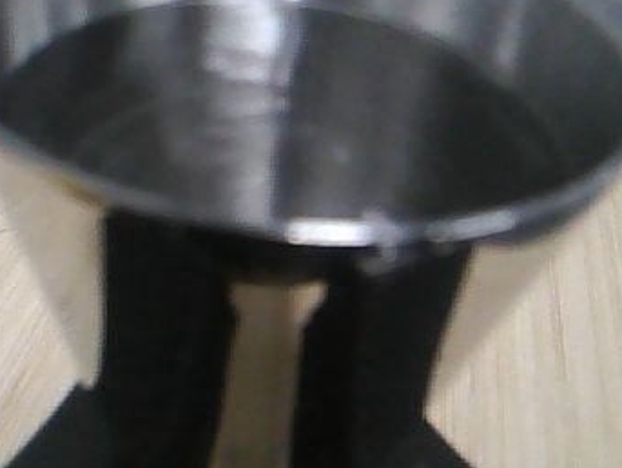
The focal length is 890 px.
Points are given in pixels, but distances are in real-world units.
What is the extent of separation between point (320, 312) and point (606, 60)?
52 mm

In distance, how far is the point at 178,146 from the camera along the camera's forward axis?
0.354 ft

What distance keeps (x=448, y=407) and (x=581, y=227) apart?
0.086m

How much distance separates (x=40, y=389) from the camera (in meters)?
0.200

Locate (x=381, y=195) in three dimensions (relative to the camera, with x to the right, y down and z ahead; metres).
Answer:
(0.009, -0.005, 0.111)

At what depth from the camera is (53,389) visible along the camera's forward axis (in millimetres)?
201

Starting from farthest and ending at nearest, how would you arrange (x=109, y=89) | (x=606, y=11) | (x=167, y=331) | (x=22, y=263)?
(x=606, y=11)
(x=22, y=263)
(x=109, y=89)
(x=167, y=331)

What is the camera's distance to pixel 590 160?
9.2cm

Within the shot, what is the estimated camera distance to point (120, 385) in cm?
6.9

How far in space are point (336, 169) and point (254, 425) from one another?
0.050m

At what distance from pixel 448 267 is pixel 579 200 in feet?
0.101

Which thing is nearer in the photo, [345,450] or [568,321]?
[345,450]

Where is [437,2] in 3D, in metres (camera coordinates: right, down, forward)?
(0.015, -0.028, 0.107)

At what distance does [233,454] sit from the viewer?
0.072 m

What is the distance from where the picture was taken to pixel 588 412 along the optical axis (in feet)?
0.720

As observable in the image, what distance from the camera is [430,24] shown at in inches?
4.25

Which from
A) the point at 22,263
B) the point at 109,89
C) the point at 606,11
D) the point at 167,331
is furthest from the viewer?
the point at 606,11

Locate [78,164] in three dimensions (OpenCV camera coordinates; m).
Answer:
(-0.026, -0.008, 0.098)

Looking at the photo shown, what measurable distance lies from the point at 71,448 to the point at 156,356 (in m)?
0.016

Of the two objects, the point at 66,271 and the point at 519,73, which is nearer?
the point at 66,271

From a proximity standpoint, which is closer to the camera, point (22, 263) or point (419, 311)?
point (419, 311)

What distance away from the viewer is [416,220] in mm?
102
